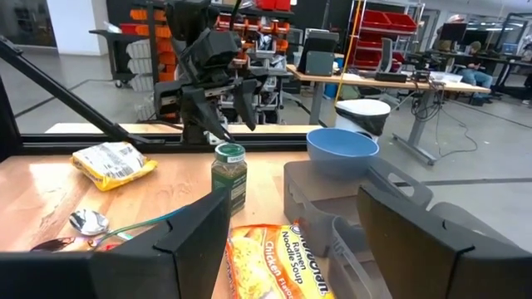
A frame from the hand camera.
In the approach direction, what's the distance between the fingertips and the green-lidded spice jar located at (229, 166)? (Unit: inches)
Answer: 10.0 in
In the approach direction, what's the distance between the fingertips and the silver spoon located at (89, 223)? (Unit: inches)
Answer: 8.2 in
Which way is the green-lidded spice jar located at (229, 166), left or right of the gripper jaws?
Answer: Left
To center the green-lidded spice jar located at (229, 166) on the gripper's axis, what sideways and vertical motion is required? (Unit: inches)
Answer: 2.6 in left and 3.9 in down
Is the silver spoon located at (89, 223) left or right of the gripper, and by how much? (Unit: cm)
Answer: 25.5 cm left
